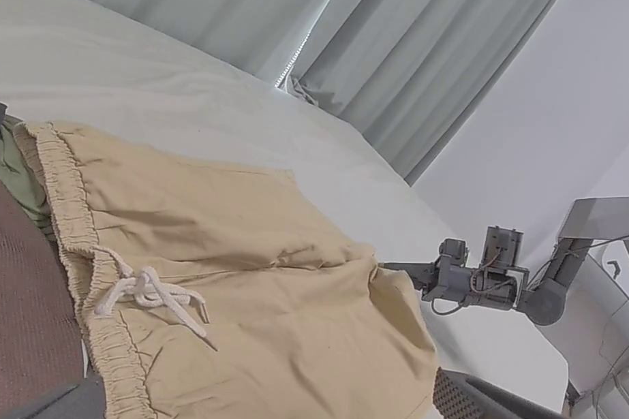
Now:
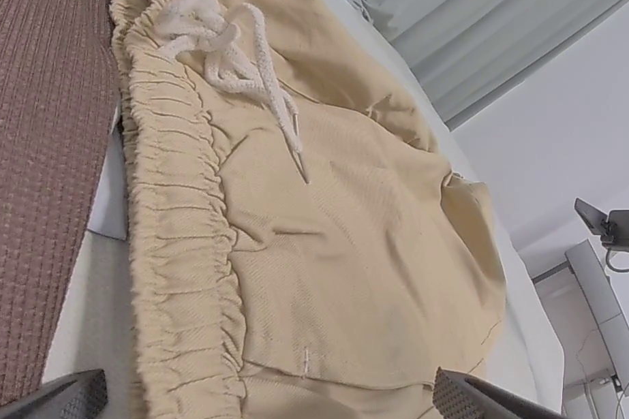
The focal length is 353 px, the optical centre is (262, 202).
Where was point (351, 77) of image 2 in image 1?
[246, 255]
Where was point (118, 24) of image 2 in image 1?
[76, 300]
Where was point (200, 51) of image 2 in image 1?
[128, 294]
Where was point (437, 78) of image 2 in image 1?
[391, 134]
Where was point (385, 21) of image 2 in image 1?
[329, 100]
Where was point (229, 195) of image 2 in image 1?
[151, 395]
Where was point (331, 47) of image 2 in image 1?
[221, 246]
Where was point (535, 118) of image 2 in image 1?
[494, 144]
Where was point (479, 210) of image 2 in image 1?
[401, 295]
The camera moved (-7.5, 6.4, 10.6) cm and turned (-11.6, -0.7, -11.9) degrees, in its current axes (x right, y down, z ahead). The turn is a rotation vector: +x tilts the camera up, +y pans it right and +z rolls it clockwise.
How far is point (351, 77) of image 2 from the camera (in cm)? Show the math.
Same point in image 1: (246, 255)
Lens distortion: too large to triangulate
Estimated depth: about 22.9 cm
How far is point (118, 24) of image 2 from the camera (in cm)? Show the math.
Same point in image 1: (76, 300)
Lens distortion: too large to triangulate
Estimated depth: about 11.9 cm
